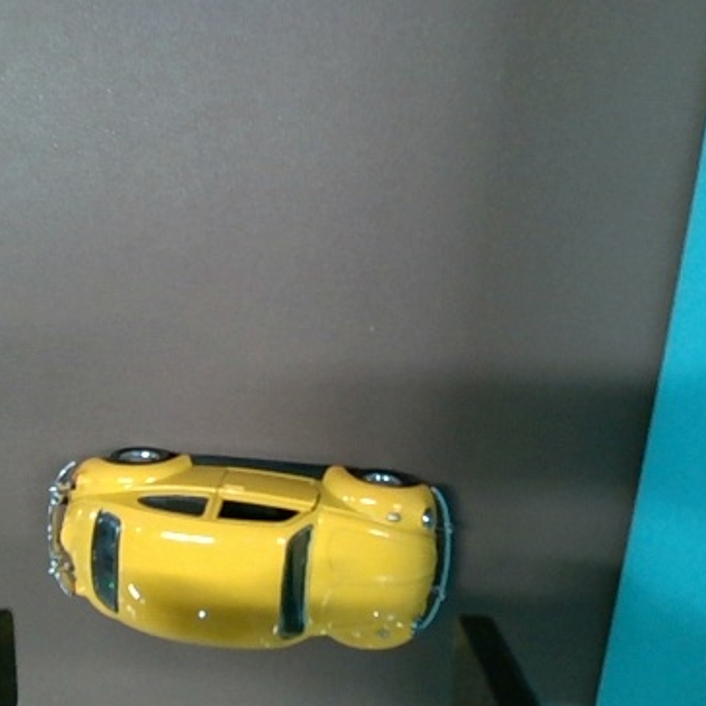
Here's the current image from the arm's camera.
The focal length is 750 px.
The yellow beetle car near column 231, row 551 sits 20 millimetres from the gripper's fingertips.
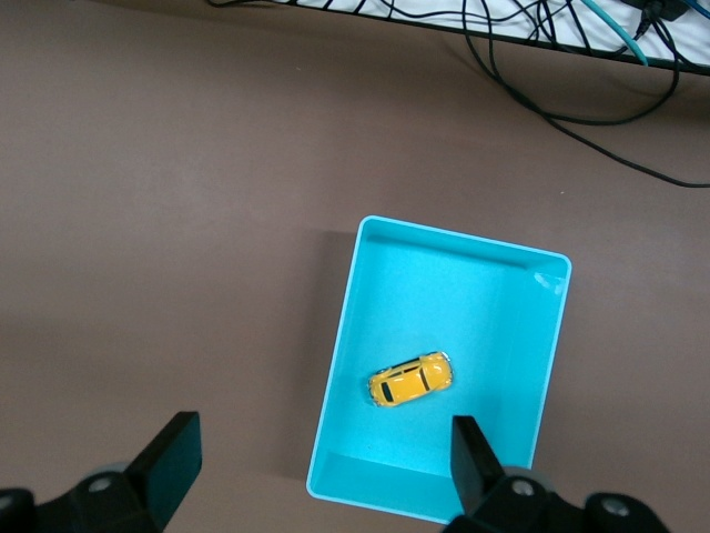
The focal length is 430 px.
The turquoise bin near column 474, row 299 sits 433 millimetres from the gripper's fingertips.
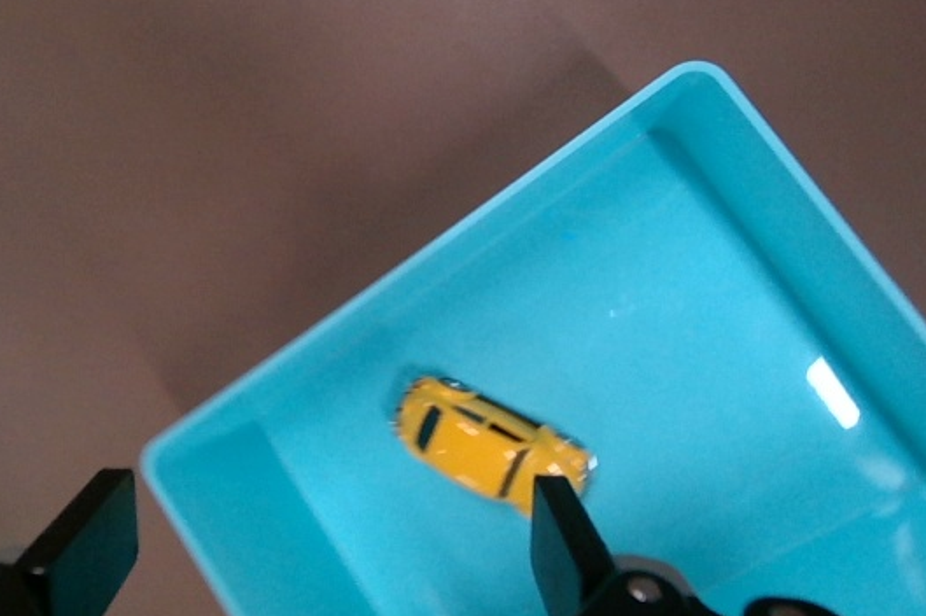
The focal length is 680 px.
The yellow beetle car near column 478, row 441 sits 179 millimetres from the gripper's fingertips.
